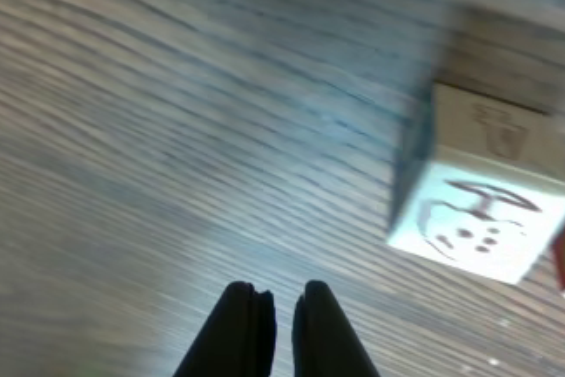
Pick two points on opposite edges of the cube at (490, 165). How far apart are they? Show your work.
Physical size ≈ 4.0 cm
Edges: (460, 267), (509, 105)
Size in pixels = √((509 - 460)² + (267 - 105)²) = 169 px
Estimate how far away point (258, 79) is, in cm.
15.1
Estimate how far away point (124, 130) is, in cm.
17.4
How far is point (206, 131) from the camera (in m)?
0.17
